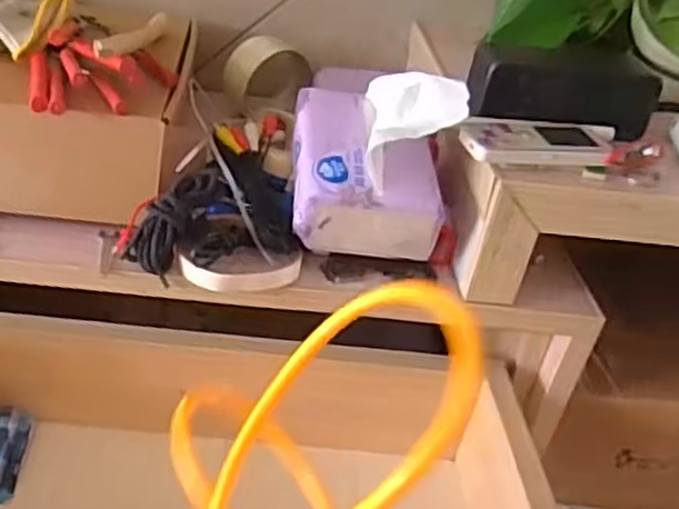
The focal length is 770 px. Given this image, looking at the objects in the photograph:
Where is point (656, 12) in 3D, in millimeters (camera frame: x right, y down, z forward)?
(238, -185, 616)

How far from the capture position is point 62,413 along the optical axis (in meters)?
0.65

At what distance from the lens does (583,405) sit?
67.9cm

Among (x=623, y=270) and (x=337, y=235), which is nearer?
(x=337, y=235)

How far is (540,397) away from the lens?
0.65 metres

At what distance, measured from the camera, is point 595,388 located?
67.7cm

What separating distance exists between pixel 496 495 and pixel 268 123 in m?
0.34

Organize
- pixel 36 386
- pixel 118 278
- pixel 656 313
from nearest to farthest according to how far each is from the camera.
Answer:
pixel 118 278 < pixel 36 386 < pixel 656 313

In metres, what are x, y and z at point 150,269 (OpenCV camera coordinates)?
(-0.135, 0.011, 0.542)

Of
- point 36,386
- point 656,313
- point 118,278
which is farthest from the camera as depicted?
point 656,313

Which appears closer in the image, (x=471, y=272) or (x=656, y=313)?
(x=471, y=272)

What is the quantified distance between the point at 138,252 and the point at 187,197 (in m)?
0.06

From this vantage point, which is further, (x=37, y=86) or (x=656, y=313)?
(x=656, y=313)

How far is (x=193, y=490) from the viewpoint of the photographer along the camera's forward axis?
32.0 centimetres

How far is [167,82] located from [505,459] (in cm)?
38.2

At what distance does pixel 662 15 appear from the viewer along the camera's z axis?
0.62 metres

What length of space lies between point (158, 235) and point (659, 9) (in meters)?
0.42

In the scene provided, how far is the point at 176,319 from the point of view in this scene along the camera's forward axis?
80.6 centimetres

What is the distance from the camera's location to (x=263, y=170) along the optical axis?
0.63 meters

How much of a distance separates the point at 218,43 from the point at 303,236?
348mm

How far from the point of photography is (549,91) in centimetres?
59.2

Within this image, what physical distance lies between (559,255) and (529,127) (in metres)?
0.13

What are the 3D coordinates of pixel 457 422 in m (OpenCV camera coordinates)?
(0.035, 0.052, 0.248)
